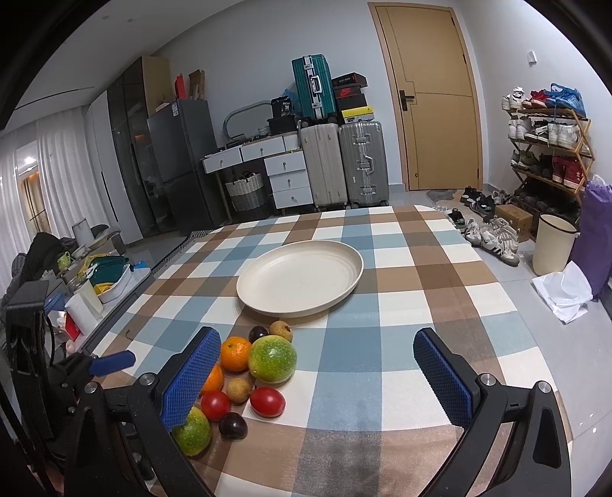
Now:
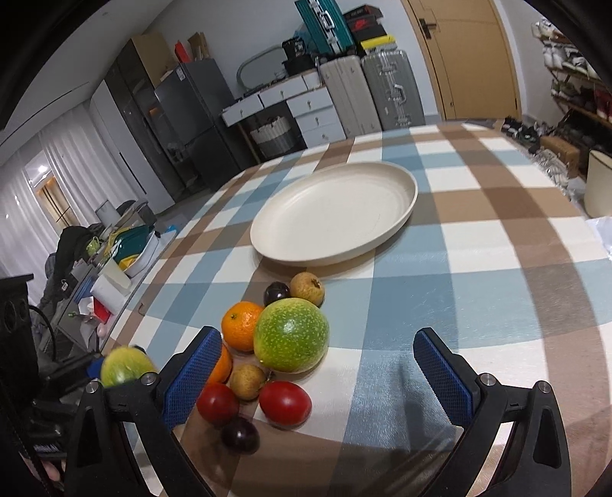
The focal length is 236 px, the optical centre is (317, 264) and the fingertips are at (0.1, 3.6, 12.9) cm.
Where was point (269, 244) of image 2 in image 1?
[251, 297]
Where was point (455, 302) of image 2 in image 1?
[381, 345]
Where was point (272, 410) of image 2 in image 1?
[259, 405]
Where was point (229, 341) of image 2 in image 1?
[224, 364]
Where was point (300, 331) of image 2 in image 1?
[281, 353]
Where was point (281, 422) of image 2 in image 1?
[265, 414]
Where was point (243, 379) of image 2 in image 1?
[238, 386]
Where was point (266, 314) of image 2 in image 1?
[258, 343]
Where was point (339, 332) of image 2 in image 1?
[303, 360]
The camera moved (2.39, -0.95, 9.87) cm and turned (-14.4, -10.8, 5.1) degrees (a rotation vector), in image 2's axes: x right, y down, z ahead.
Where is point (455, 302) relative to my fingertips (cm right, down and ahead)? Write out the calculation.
Match in image 1: (381, 345)
Lens distortion: too large to triangulate
Depth by eye: about 16.1 cm
Right of the camera: about 10.9 cm
Down from the camera: about 3.0 cm
Offset = (right, down, depth) - fingertips = (10.9, 3.0, 16.1) - (0.1, 3.6, 12.9) = (10.8, -0.6, 3.2) cm
Is that point where the fingertips would close? no
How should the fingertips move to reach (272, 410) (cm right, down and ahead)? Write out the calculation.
Match in image 1: (259, 405)
Lens distortion: too large to triangulate
Depth by eye: about 12.9 cm
Right of the camera: about -2.9 cm
Down from the camera: about 9.4 cm
Offset = (right, down, depth) - fingertips = (-2.9, 9.4, 12.9) - (0.1, 3.6, 12.9) = (-3.0, 5.8, 0.0) cm
Is that point where the fingertips would close? no
